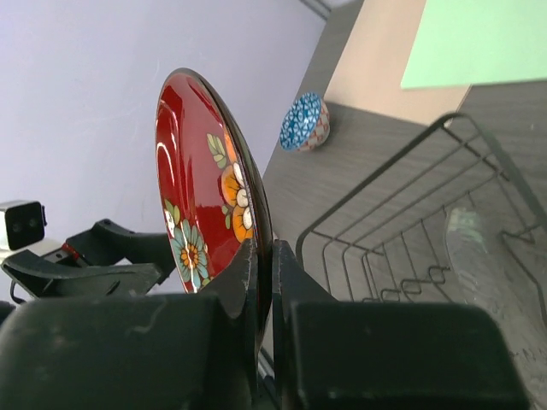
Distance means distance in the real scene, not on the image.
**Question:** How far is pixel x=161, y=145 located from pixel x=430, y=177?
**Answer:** around 33.6 cm

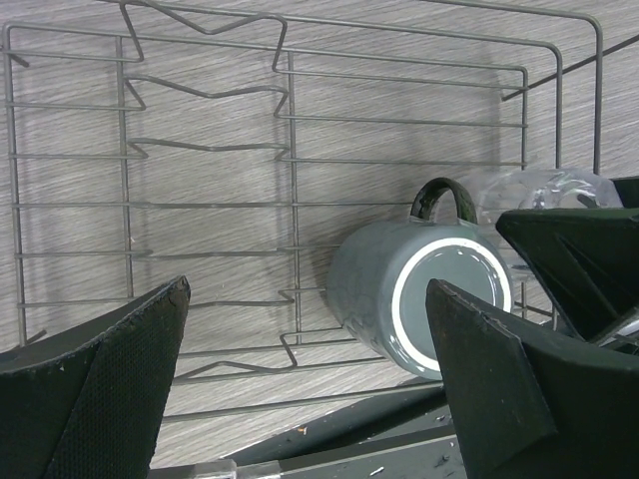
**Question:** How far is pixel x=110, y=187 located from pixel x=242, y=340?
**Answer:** around 14.1 cm

